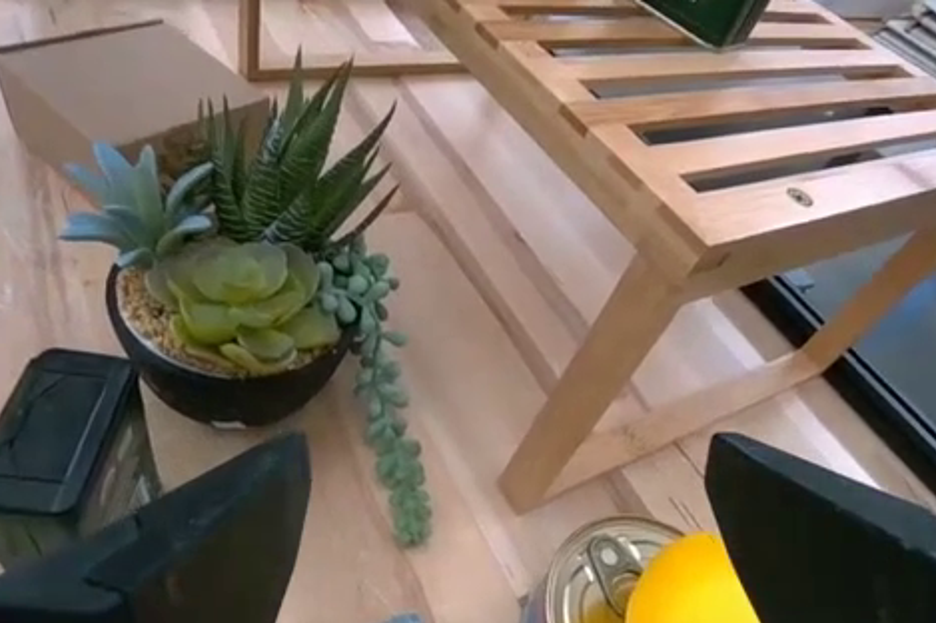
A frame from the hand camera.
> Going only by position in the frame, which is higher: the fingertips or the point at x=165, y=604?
the fingertips
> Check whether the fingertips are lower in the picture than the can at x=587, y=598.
no
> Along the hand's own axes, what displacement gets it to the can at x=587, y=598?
right by 4.0 cm, down by 11.4 cm and forward by 10.1 cm
